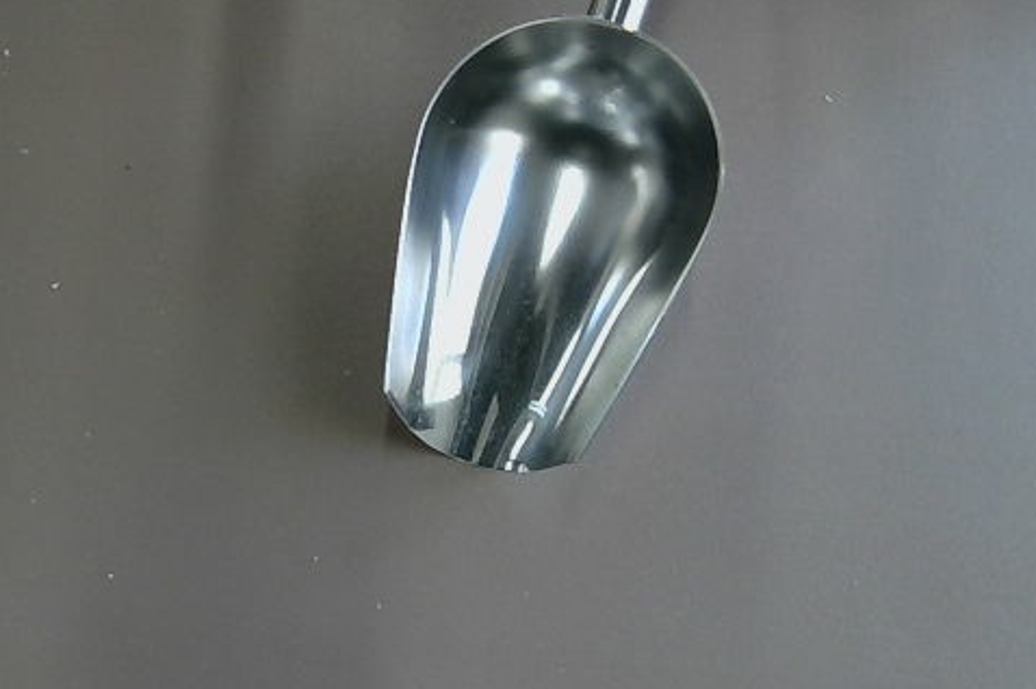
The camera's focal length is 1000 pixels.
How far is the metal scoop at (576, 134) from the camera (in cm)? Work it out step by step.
Actual size: about 9.1 cm
Endpoints: (432, 103), (718, 166)
Apparent size = sqrt((718 - 432)^2 + (166 - 103)^2) = 293 px
Depth = focal length * actual size / apparent size = 1000 * 9.1 / 293 = 31.1 cm
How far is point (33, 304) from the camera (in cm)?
35.5
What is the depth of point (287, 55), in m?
0.369
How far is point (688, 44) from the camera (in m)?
0.364
